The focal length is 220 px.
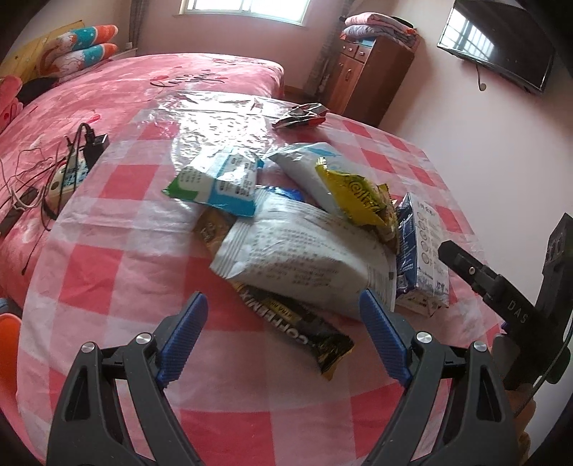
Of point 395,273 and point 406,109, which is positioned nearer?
point 395,273

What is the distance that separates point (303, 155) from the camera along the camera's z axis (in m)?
0.231

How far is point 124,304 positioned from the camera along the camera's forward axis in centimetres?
11.9

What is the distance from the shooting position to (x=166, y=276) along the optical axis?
0.466 feet

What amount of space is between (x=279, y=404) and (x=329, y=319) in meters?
0.073

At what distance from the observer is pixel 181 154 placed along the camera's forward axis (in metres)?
0.224

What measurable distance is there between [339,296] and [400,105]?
1579 mm

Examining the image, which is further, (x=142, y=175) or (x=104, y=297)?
(x=142, y=175)

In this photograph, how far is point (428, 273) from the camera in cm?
15.9

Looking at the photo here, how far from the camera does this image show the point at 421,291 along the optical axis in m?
0.150

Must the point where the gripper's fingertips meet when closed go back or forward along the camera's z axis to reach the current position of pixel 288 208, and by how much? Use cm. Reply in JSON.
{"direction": "forward", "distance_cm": 3.3}

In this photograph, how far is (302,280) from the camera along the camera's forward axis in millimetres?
130

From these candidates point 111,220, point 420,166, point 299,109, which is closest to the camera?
point 111,220

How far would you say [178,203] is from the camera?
18.3 centimetres

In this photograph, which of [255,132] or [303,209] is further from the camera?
[255,132]

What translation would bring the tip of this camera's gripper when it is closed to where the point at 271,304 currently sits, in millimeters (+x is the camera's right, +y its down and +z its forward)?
(-8, 11, 8)

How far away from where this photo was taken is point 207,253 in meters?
0.162

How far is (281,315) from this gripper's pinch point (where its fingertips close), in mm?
16

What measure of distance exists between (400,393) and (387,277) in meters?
0.100

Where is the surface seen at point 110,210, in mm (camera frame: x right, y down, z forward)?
(-162, -23, 158)

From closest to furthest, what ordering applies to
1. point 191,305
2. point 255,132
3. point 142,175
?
point 191,305 < point 142,175 < point 255,132

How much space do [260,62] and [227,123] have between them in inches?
48.81

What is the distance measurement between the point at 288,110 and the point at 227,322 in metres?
0.371

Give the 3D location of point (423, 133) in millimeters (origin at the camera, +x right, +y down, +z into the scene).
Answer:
(786, -562, 952)

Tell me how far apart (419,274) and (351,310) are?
6.9 cm

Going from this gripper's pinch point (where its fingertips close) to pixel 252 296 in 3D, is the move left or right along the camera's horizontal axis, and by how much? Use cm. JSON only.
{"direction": "left", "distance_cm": 2.1}

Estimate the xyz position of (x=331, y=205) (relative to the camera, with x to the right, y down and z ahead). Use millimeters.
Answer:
(43, -26, 195)
